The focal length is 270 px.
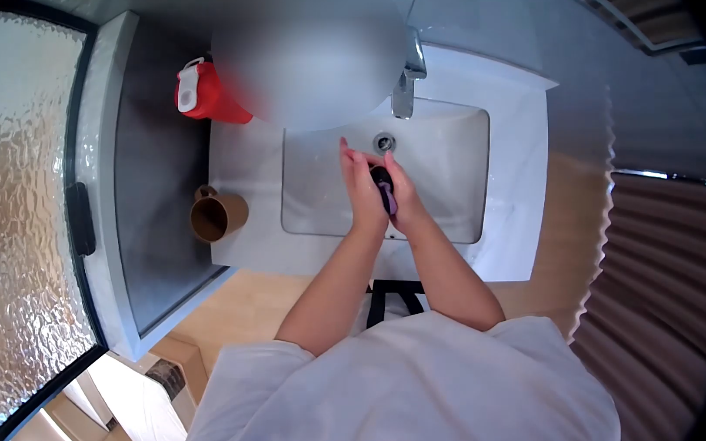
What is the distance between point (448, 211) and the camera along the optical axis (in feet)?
1.996

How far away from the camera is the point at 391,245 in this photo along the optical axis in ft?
1.864

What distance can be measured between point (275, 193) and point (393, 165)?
281mm

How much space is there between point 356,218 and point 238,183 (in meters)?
0.304

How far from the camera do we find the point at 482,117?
1.669 feet

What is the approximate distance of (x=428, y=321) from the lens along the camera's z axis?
1.222 feet

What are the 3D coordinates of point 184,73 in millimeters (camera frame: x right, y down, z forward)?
(-252, -225, 302)

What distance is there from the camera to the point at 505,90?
1.568 ft

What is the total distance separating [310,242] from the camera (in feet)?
1.905

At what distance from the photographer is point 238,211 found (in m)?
0.543

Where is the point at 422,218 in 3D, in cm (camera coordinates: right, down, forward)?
(10.5, -0.3, 39.3)

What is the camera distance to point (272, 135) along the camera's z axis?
526mm

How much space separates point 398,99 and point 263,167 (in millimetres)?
307

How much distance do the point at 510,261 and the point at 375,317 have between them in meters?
0.360

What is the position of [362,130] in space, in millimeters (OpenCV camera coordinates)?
(26, -227, 647)

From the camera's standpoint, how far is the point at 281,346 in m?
0.342
